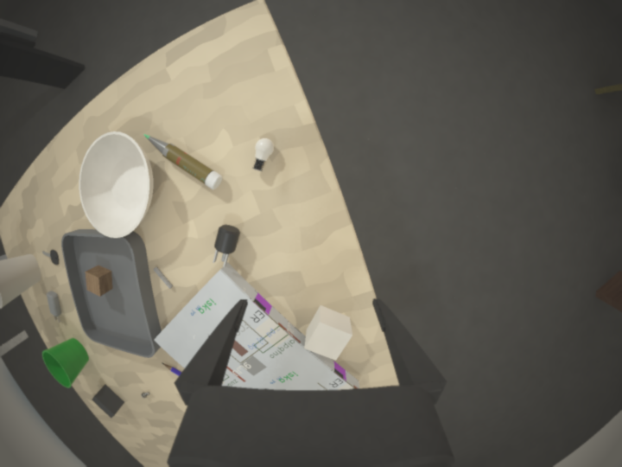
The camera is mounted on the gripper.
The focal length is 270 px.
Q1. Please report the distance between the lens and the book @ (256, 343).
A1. roughly 30 cm

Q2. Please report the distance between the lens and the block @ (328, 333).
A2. roughly 27 cm

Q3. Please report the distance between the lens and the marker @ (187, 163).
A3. roughly 26 cm

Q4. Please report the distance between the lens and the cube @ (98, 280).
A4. roughly 29 cm

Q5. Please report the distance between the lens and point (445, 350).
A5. roughly 116 cm

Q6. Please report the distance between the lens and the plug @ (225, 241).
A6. roughly 27 cm

